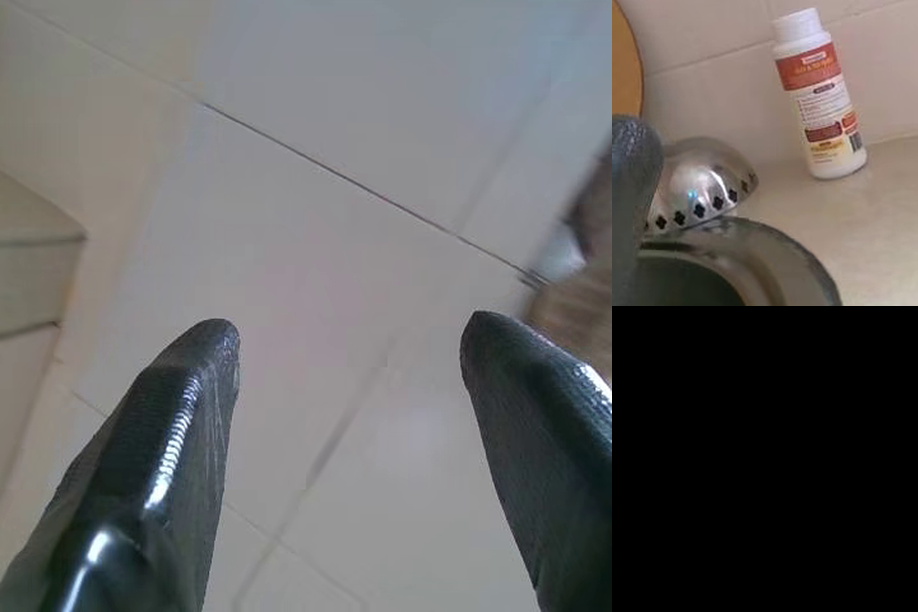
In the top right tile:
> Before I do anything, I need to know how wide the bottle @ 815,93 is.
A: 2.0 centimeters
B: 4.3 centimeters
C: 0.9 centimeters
B
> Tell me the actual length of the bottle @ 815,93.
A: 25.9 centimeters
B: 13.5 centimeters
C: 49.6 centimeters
B
